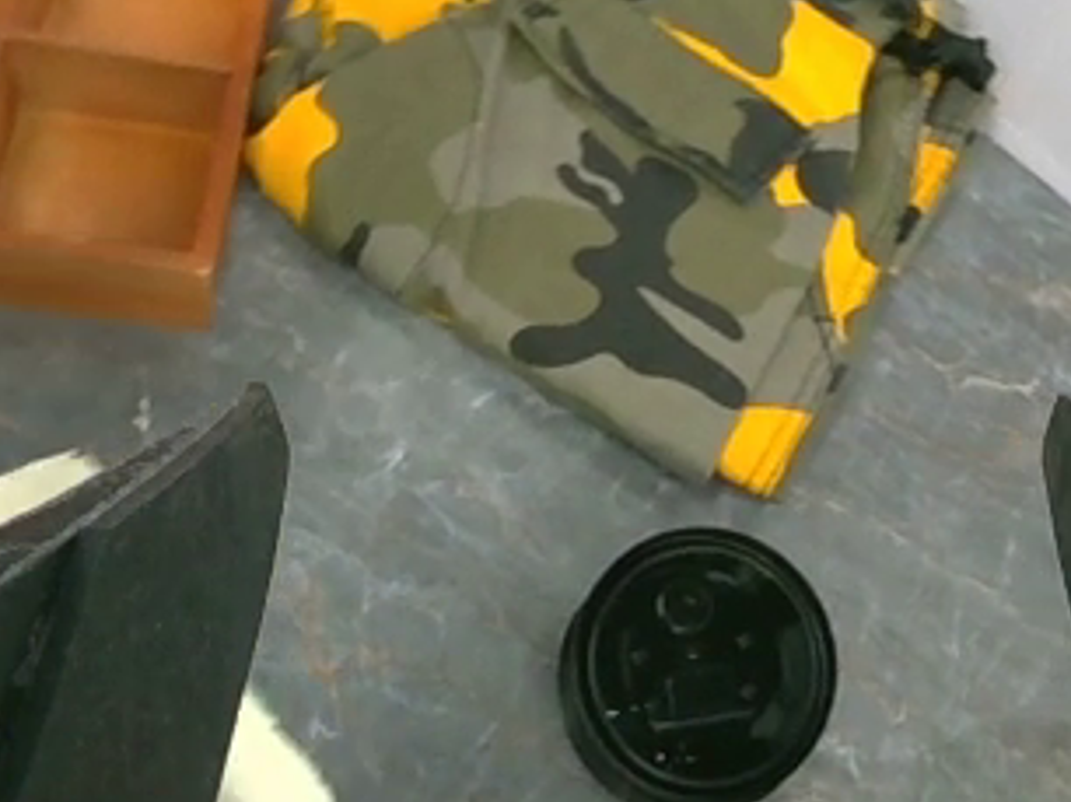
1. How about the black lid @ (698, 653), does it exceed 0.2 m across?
No.
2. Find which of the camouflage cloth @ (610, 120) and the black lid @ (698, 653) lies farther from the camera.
The camouflage cloth is farther.
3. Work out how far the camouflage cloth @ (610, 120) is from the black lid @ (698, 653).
approx 22 cm
